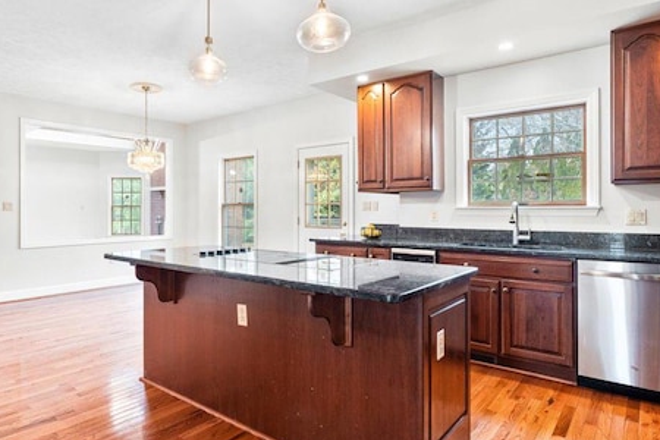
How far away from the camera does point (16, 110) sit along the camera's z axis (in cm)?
523

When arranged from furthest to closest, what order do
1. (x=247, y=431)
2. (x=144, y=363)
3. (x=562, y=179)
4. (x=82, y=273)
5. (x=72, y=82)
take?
(x=82, y=273)
(x=72, y=82)
(x=562, y=179)
(x=144, y=363)
(x=247, y=431)

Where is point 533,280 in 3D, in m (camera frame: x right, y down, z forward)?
(1.38, 0.42, 3.33)

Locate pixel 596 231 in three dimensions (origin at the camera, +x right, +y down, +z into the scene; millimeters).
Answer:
(1969, 76, 3658)

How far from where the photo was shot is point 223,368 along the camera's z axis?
2.56 meters

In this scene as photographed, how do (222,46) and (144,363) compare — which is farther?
(222,46)

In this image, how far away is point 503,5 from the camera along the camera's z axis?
3.29m

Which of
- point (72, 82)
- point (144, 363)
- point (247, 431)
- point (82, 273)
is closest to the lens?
point (247, 431)

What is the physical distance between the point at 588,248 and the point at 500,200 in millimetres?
755

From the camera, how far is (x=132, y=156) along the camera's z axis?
5.07 meters

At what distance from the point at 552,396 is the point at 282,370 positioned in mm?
1854

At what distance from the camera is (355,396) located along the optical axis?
202 cm

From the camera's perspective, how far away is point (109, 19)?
10.8 ft

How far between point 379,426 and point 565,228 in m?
2.57

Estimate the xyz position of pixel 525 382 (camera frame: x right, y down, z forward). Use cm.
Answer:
(132, 111, 332)

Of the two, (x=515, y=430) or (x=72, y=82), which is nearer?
(x=515, y=430)

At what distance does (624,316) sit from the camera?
307cm

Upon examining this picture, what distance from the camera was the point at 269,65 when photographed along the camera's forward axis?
14.9 feet

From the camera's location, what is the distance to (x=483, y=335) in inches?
140

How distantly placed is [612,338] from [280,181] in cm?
412

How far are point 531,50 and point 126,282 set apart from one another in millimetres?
6046

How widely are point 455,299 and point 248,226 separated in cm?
487

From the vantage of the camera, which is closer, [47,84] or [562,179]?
[562,179]
